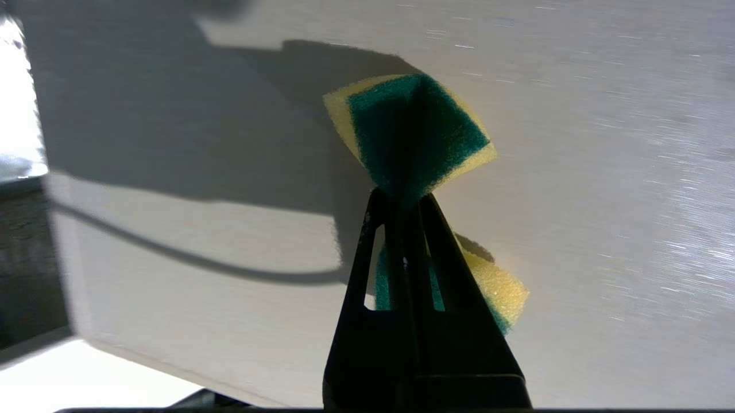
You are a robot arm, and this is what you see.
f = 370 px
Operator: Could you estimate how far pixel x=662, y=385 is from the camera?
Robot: 15.0 centimeters
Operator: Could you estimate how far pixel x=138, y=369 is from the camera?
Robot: 25.7 centimeters
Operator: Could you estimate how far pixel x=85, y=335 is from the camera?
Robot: 22.6 centimeters
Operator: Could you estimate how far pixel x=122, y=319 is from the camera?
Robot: 21.5 centimeters
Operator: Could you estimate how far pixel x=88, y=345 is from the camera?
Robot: 22.9 centimeters
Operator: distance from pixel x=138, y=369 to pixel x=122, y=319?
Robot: 6.6 centimeters
